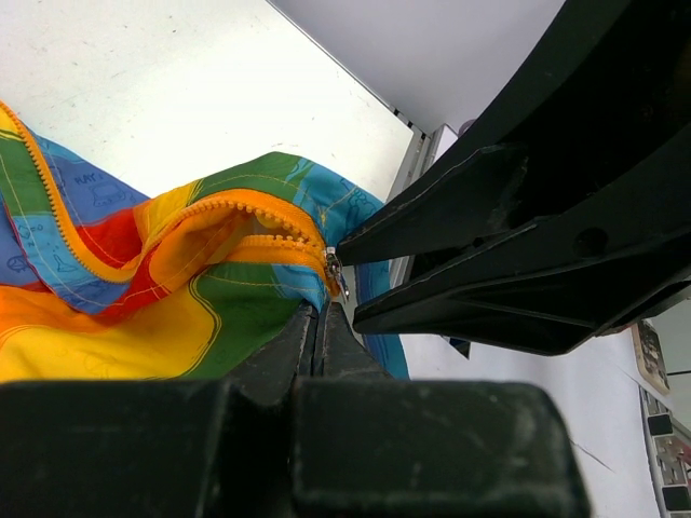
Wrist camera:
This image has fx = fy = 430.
front-most of the spot at (75, 370), the slider at (336, 270): the slider at (336, 270)
the spot at (85, 100) distance from lens: 34 cm
the spot at (559, 363) vs the spot at (110, 244) nearer: the spot at (110, 244)
